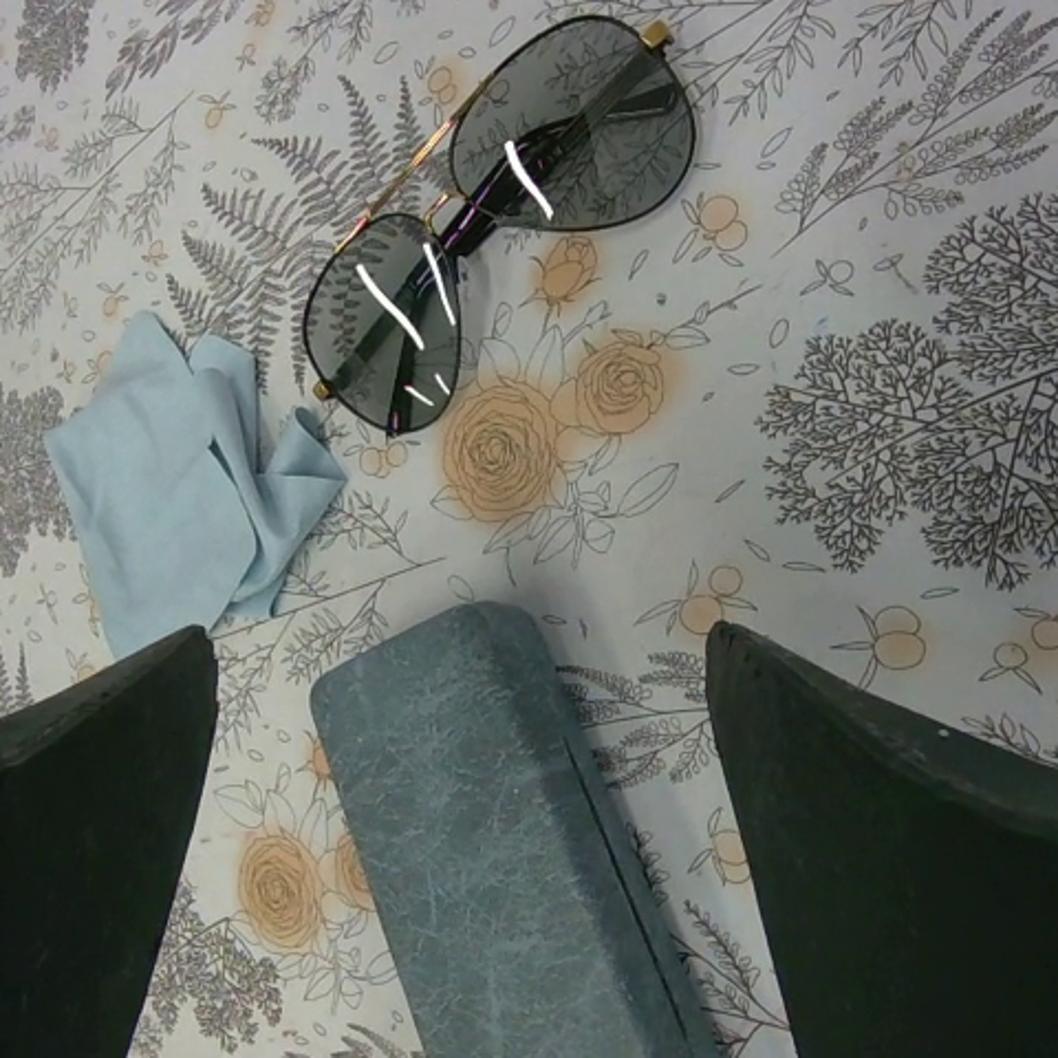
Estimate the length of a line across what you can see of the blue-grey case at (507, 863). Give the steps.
True size ≈ 7.1 cm
Opposite edges: (379, 915), (620, 818)
Size in pixels = √((620 - 379)² + (915 - 818)²) = 260 px
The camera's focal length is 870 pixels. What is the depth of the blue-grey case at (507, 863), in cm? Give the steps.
Depth = focal length × true size / size in pixels = 870 × 7.1 / 260 = 23.8 cm
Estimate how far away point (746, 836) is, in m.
0.131
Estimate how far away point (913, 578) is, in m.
0.202
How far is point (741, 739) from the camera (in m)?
0.133
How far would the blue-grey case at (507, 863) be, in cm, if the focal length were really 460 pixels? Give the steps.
Depth = focal length × true size / size in pixels = 460 × 7.1 / 260 = 12.6 cm
